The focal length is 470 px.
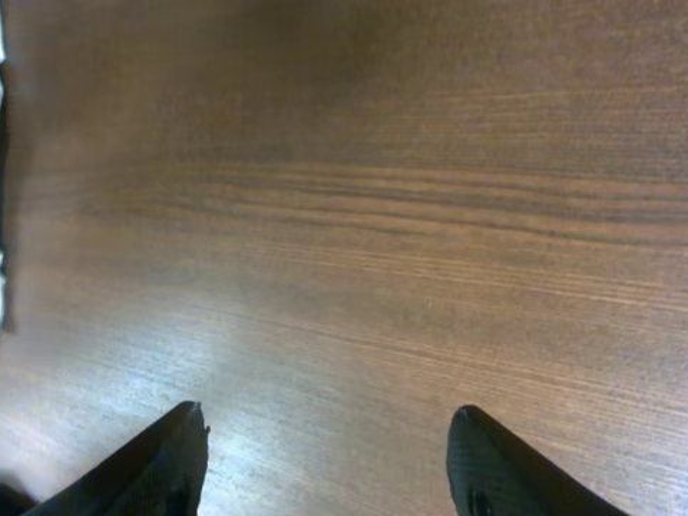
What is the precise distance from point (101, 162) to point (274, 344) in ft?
0.74

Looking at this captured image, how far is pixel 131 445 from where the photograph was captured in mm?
71

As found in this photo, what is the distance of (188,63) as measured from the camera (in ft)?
1.09

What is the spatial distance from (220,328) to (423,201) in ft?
0.57

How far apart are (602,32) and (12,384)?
58.5 centimetres

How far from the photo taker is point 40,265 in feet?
1.43

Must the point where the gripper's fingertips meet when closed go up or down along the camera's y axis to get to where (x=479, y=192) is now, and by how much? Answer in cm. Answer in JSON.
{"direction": "up", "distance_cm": 6.8}

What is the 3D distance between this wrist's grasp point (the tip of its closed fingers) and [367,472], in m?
0.21

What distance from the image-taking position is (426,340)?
0.26 m

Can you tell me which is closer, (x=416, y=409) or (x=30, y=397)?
(x=416, y=409)

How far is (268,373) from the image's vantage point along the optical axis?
0.31 metres

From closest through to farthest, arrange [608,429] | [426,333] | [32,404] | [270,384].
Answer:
[608,429] < [426,333] < [270,384] < [32,404]

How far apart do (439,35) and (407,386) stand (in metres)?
0.19

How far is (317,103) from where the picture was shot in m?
0.29

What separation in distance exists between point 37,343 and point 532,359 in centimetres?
45.1

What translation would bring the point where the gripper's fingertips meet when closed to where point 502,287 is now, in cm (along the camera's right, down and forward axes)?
(8.5, -1.9, 14.7)

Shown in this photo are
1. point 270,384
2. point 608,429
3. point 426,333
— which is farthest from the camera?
point 270,384

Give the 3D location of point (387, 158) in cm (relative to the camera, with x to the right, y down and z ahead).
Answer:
(2.5, -5.7, 26.7)

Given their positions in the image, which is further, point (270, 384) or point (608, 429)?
point (270, 384)

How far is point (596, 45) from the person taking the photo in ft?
0.71

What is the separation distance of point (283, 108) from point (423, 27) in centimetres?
9.8

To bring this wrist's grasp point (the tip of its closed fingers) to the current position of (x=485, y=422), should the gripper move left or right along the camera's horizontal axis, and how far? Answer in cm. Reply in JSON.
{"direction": "right", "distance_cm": 2.9}

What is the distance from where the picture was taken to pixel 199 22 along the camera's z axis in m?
0.33

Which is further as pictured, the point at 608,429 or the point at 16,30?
the point at 16,30

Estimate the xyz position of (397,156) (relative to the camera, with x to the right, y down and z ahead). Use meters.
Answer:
(0.030, -0.057, 0.264)

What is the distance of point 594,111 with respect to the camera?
21.8 centimetres

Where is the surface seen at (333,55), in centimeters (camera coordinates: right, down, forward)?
(-0.7, -12.2, 27.9)
